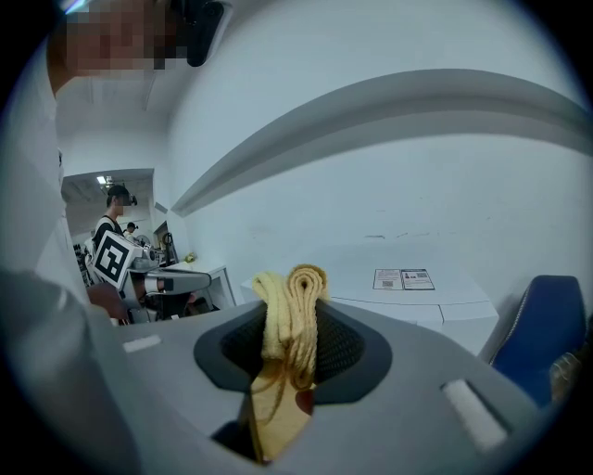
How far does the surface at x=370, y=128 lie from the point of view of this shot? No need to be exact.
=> 421 mm.
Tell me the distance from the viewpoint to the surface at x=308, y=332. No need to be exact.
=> 85 mm.
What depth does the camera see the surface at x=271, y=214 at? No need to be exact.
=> 767 mm.
